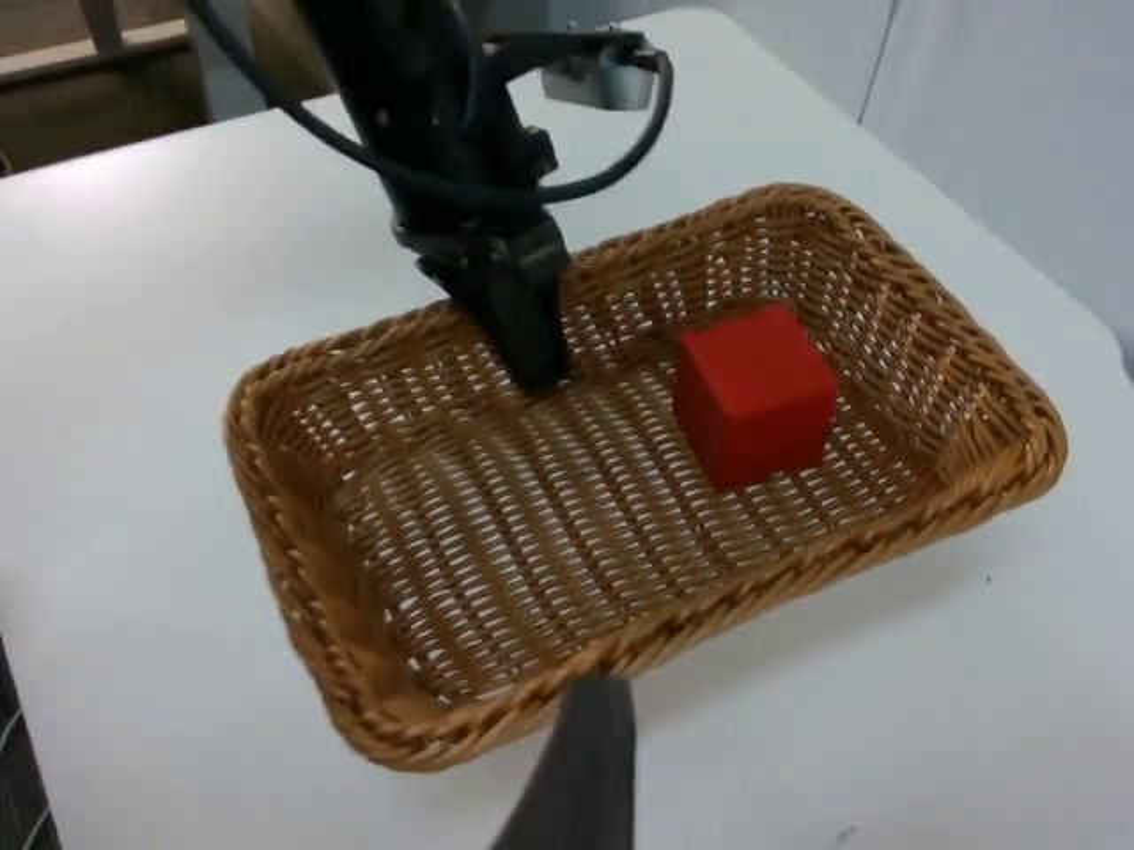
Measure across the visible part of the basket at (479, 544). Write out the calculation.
Real span ≈ 35.6 cm
Edges: (278, 602), (947, 292)
Apparent span = √((947 - 278)² + (602 - 292)²) = 737 px
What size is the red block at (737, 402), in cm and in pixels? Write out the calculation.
Real span ≈ 8.8 cm
Edges: (679, 421), (833, 373)
Apparent span = √((833 - 679)² + (421 - 373)²) = 161 px
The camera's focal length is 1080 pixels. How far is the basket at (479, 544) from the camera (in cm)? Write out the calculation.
Distance from the camera = focal length · real span / apparent span = 1080 · 35.6 / 737 = 52.2 cm
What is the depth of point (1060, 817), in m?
0.52
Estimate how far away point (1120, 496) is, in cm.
64.5
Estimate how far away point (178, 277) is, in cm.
71.2
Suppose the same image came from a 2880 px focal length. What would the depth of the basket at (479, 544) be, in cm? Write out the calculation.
Distance from the camera = focal length · real span / apparent span = 2880 · 35.6 / 737 = 139.1 cm
